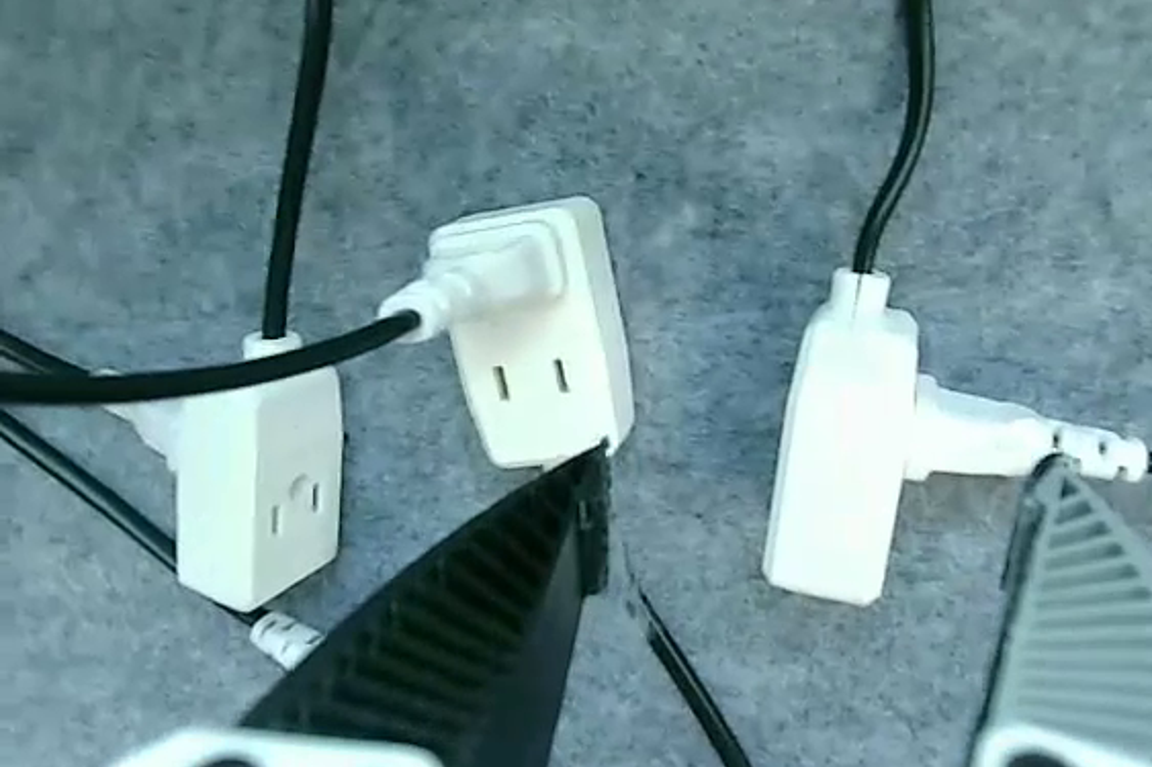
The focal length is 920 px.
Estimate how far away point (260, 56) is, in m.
0.185
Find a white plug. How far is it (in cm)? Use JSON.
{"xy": [1003, 442], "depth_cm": 15.3}
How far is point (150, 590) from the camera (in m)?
0.227
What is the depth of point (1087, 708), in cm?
8.3
